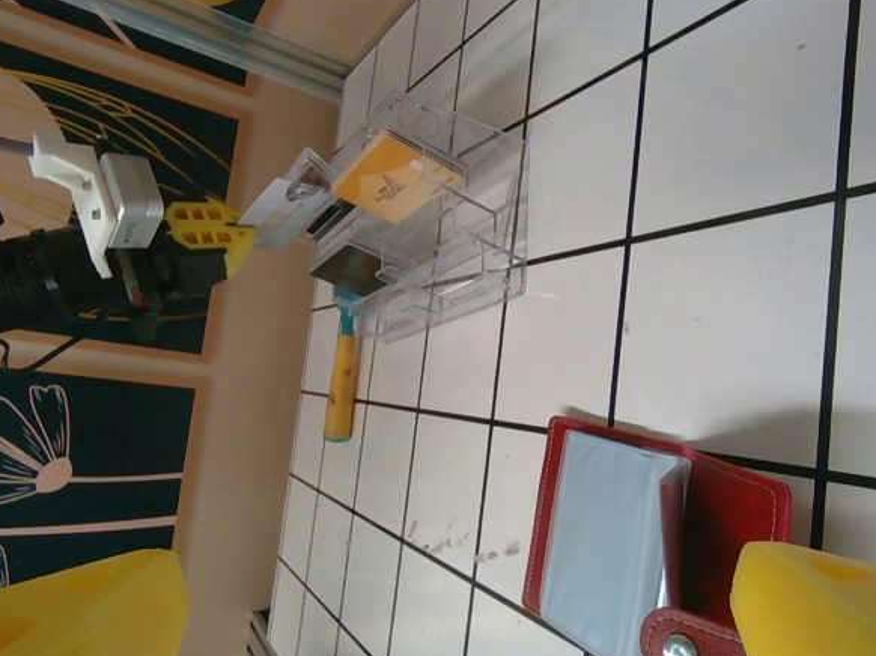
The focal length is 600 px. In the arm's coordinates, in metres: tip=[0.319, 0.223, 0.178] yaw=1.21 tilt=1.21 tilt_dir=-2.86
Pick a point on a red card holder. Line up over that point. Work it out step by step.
Red card holder: at (738, 506)
Spot straight below the gripper: right of the picture
Error right in the picture ≈ -0.054 m
Error up in the picture ≈ 0.027 m
Picture right, in the arm's axes = (cos(yaw), sin(yaw)) = (cos(1.21), sin(1.21)) = (0.353, 0.936)
Picture up, in the arm's axes = (-sin(yaw), cos(yaw)) = (-0.936, 0.353)
Move = error right × picture right + error up × picture up = -0.054 × (0.353, 0.936) + 0.027 × (-0.936, 0.353) = (-0.044, -0.041) m
New position = tip + move = (0.319, 0.223) + (-0.044, -0.041) = (0.275, 0.182) m
Length of the move = √((-0.044)² + (-0.041)²) = 0.060 m
Lined up before moving (within 0.02 m)? 0.060 ≥ 0.02, so no
